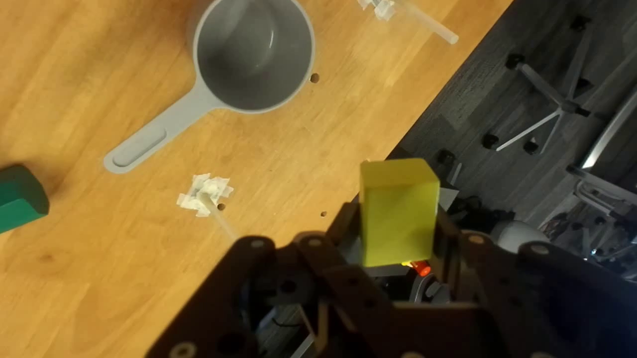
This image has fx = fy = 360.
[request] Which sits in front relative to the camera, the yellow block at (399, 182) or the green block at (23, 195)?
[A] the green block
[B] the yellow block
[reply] B
